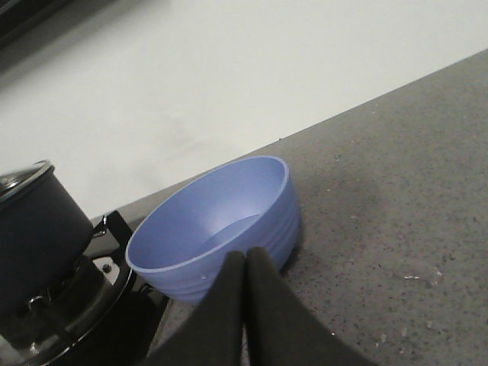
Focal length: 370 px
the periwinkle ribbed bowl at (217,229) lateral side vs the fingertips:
Left
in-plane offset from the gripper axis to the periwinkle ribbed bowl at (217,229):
Left by 0.026 m, down by 0.110 m
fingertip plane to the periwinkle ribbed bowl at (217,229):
0.231 m
